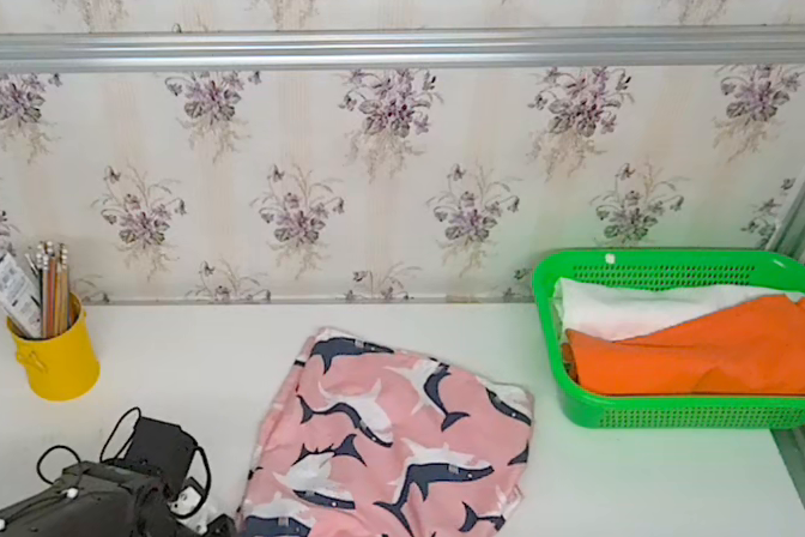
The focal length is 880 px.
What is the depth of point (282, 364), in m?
1.154
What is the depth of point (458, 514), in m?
0.995
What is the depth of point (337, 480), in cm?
102.4
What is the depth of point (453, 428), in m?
1.076
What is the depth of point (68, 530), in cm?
60.1
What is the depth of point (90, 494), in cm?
66.0
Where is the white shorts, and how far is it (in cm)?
(589, 314), 111.9 cm
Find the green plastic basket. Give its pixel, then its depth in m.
(591, 410), 1.028 m
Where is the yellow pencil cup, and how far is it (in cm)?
(64, 367), 106.2 cm
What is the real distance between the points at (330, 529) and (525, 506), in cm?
23.1
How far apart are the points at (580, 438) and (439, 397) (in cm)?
18.1
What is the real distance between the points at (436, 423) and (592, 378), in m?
0.192
